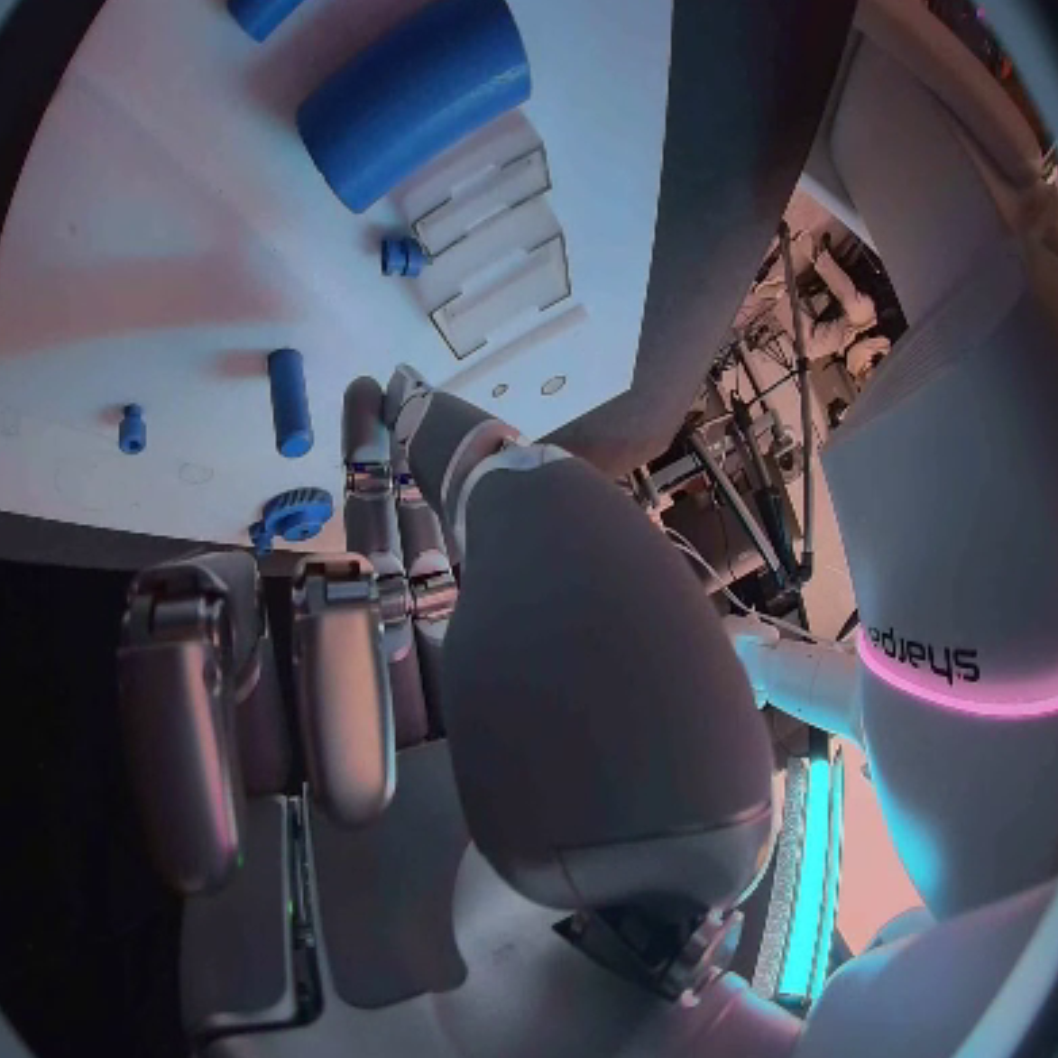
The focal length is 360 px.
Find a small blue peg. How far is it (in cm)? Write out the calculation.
Location: (290, 404)
Opposite edges: (282, 349), (297, 459)
Span in pixels = √((297 − 282)² + (459 − 349)²) = 111 px
Physical span ≈ 4.1 cm
Distance from the camera = focal length × physical span ÷ span in pixels = 360 × 4.1 ÷ 111 = 13.3 cm
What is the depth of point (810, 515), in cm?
56.3
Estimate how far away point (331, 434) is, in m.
0.220
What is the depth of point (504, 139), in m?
0.103
